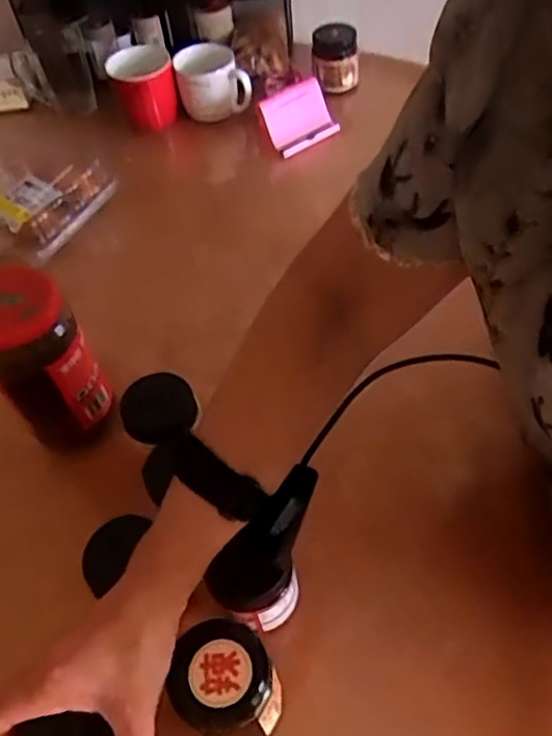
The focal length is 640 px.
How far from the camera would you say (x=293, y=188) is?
0.96m

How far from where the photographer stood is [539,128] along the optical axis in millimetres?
261

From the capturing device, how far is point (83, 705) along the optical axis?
37.0cm

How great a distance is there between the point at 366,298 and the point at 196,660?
253mm

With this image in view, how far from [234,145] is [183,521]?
0.71 metres

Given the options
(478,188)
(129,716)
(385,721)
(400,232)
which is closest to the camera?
(478,188)

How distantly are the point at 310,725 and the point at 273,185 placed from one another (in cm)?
72.1

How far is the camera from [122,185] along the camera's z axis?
84.5 cm

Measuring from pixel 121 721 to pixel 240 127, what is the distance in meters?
0.82

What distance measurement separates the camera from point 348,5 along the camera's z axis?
997 mm

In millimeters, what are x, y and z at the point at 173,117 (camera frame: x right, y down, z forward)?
(-147, -357, 936)

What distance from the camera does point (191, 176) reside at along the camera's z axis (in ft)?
2.98

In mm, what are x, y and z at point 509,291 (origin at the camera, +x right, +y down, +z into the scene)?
(117, -38, 322)

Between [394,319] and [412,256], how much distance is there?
6.6 cm

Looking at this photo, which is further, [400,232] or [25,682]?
[25,682]

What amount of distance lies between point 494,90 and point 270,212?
704 mm

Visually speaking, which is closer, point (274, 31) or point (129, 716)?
point (129, 716)

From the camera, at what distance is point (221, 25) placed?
40.65 inches

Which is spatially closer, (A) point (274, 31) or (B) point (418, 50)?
(A) point (274, 31)

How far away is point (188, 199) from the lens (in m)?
0.90

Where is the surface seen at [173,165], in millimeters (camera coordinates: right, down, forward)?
(-141, -278, 900)

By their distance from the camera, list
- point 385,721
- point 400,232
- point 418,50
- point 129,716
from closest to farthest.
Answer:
point 400,232
point 129,716
point 385,721
point 418,50

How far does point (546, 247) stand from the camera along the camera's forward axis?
0.29 metres
